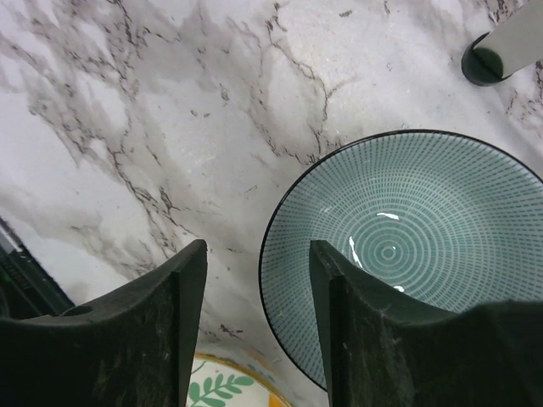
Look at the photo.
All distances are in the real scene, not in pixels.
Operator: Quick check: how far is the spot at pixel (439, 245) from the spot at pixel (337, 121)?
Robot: Approximately 8.0 cm
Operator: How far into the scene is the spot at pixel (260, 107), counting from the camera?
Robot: Approximately 18.2 cm
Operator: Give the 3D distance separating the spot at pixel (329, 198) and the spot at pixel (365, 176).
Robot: Approximately 1.8 cm
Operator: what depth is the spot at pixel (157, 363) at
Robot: Approximately 8.1 cm
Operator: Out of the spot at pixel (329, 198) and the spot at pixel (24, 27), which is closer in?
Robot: The spot at pixel (329, 198)
